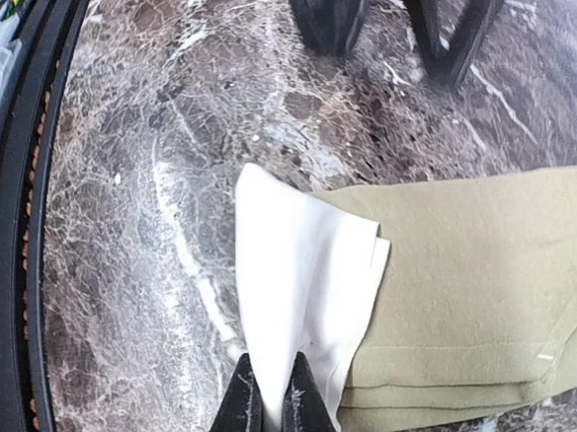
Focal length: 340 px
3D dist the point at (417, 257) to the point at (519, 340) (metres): 0.054
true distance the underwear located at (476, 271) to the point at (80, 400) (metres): 0.162
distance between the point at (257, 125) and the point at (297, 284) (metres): 0.078
